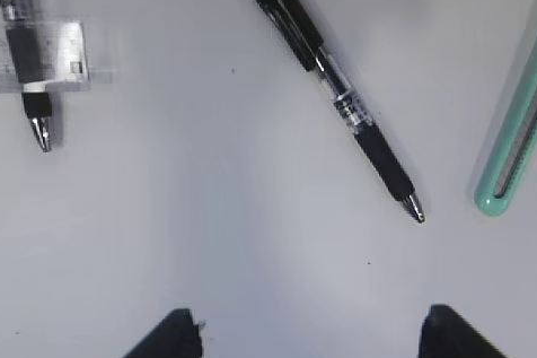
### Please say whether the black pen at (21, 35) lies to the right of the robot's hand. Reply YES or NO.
NO.

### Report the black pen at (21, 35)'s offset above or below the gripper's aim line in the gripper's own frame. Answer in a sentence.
The up/down offset of the black pen at (21, 35) from the tool axis, in the tool frame, is 41 millimeters up.

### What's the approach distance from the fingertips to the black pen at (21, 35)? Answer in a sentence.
The black pen at (21, 35) lies ahead of the gripper tips, along the gripper axis, by 156 millimeters.

